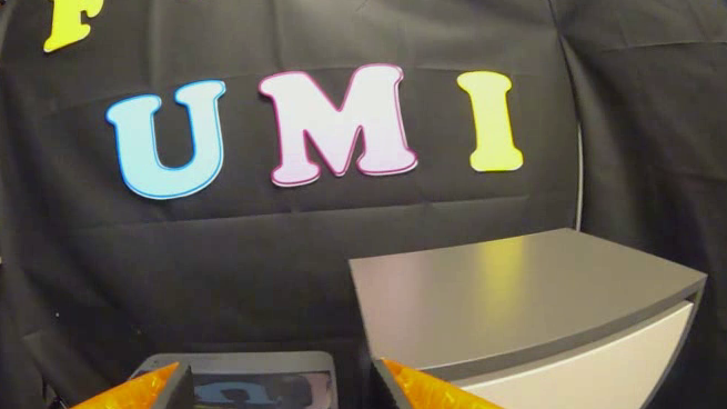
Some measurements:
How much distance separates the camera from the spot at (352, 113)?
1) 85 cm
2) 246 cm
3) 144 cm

1

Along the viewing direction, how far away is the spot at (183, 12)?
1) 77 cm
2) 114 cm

1

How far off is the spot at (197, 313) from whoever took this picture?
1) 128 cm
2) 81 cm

2

